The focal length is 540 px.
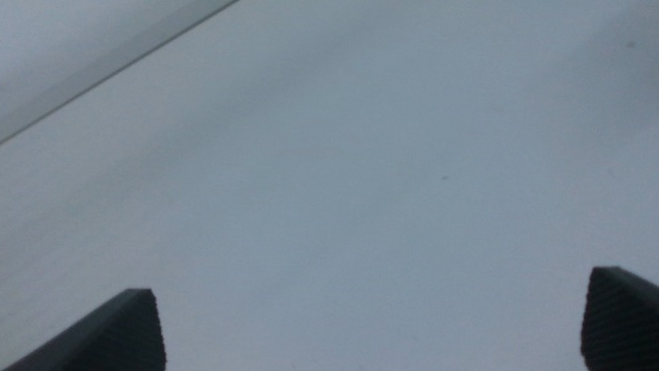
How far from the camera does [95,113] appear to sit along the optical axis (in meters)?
0.564

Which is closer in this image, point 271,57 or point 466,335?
point 466,335

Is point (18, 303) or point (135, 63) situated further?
point (135, 63)

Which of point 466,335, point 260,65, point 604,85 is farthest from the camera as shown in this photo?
point 260,65

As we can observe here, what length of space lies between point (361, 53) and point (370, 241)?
8.31 inches

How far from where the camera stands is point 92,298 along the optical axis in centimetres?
48.6

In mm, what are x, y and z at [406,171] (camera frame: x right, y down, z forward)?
(73, -13, 504)

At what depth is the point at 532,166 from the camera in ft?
1.607

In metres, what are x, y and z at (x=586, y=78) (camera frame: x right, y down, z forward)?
(0.249, -0.104, 0.516)

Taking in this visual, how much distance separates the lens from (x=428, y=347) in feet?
1.441

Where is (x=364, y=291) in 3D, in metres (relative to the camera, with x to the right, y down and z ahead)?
(0.030, 0.091, 0.463)

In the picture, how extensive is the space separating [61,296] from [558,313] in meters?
0.426

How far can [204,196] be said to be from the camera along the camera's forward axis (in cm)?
51.4

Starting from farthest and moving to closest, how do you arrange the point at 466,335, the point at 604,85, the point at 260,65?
1. the point at 260,65
2. the point at 604,85
3. the point at 466,335

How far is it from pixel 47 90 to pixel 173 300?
0.300 metres

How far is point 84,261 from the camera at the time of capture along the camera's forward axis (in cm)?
49.8

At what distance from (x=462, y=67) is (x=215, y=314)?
33.7 centimetres

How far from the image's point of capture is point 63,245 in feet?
1.661

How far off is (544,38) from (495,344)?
30.8cm

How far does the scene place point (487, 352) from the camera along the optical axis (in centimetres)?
43.2

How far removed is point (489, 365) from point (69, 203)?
40.6cm

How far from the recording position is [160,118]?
0.555 metres
